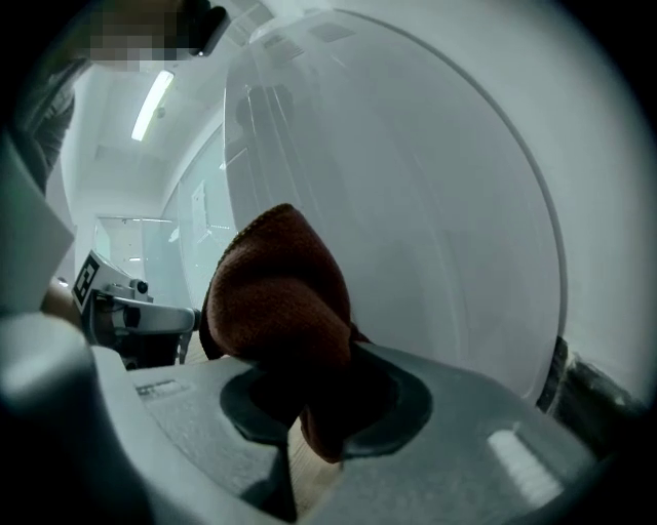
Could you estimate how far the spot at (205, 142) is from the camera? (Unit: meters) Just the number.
1.38
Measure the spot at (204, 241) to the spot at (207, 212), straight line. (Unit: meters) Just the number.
0.29
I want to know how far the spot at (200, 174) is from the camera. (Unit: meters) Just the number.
1.37
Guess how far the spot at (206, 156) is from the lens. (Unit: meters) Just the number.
1.35
